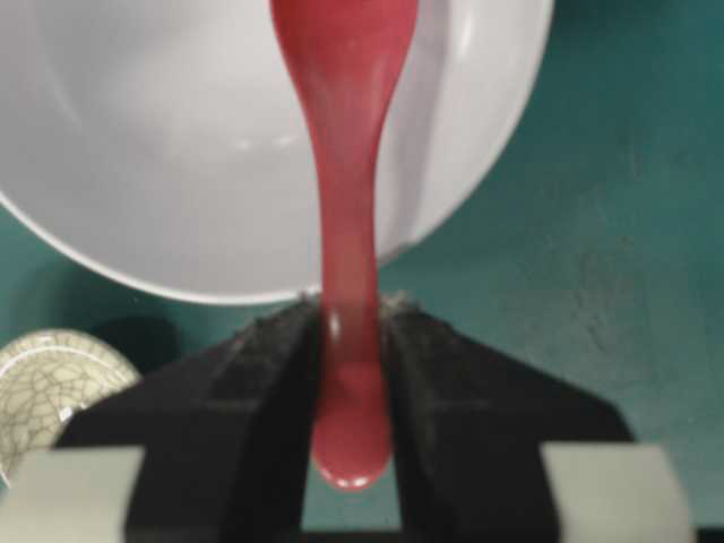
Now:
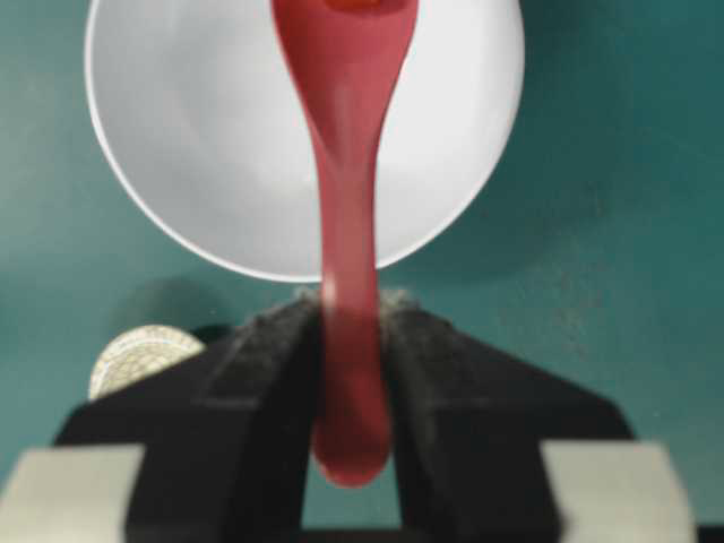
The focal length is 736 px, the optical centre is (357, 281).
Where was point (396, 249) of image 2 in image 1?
hidden
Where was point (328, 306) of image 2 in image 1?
moved
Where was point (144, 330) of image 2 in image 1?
[40, 337]
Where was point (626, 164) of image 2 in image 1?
[675, 106]
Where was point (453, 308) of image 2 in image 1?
[441, 294]
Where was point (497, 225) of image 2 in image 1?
[500, 189]
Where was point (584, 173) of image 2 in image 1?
[618, 119]
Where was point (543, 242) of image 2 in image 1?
[560, 210]
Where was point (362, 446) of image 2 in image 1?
moved
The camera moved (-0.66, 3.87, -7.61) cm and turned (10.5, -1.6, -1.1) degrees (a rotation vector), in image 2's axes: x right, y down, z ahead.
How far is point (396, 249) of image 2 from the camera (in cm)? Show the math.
Same point in image 1: hidden, so can't triangulate
Depth ≈ 26.5 cm
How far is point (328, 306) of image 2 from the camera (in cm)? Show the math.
Same point in image 1: it moved, so can't triangulate
Depth ≈ 15.6 cm
